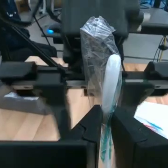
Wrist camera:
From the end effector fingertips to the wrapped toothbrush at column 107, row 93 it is 2 cm.
